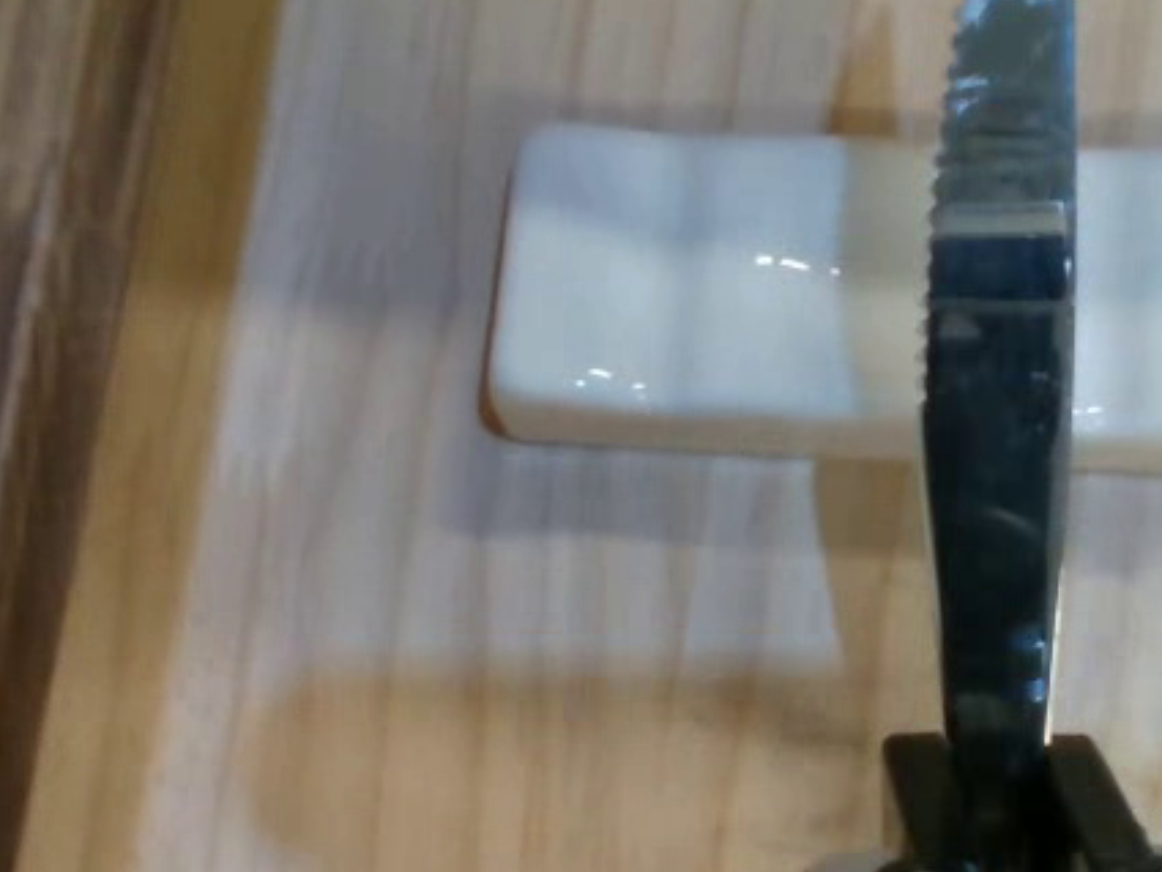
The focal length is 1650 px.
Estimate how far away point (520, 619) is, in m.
0.240
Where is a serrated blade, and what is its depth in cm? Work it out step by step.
Pixel: (1007, 151)
Opposite edges: (929, 363), (1071, 367)
Size in the image = √((1071 − 929)² + (367 − 363)²) = 142 px
True size ≈ 1.3 cm
Depth = focal length × true size ÷ size in the image = 1650 × 1.3 ÷ 142 = 15.1 cm
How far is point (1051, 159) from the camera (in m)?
0.152
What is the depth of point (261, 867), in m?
0.237
